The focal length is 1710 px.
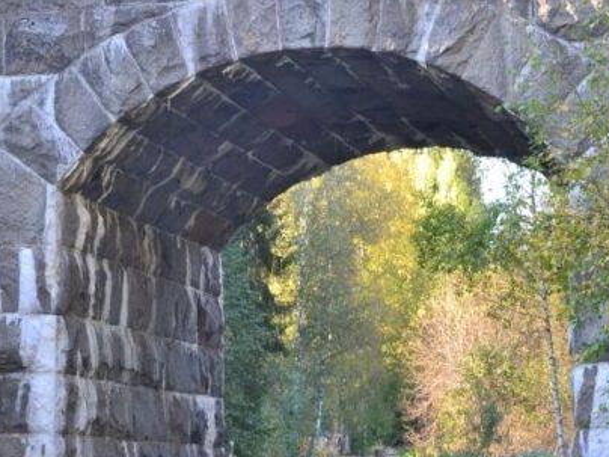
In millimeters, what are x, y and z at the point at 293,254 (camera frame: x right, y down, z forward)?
(-277, 627, 41747)

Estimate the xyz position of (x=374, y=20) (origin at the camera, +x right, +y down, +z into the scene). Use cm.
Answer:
(47, -141, 1165)

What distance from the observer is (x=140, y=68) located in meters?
12.0

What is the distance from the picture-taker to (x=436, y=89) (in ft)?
41.1

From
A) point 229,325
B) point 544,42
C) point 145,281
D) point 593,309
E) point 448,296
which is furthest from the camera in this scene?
point 448,296

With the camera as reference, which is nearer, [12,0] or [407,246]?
[12,0]

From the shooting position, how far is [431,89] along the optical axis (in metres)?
12.6

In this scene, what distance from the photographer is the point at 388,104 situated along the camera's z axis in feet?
44.2

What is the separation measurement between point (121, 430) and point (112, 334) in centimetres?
75

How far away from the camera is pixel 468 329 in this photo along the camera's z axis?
45050 mm

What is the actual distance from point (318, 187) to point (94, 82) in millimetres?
34454

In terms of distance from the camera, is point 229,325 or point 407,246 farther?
point 407,246

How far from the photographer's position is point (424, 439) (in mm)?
49864

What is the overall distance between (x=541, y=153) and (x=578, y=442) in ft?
6.45

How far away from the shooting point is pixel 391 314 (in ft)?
179

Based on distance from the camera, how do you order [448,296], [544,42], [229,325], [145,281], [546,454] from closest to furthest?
[544,42]
[145,281]
[229,325]
[546,454]
[448,296]

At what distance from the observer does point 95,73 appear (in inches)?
474

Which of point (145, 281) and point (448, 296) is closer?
point (145, 281)

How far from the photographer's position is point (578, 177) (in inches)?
328

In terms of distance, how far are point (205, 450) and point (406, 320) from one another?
40.9 metres

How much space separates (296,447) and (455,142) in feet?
91.2

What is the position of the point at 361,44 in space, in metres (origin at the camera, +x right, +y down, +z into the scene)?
(0.38, -1.25, 11.67)

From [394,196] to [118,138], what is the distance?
42933 mm
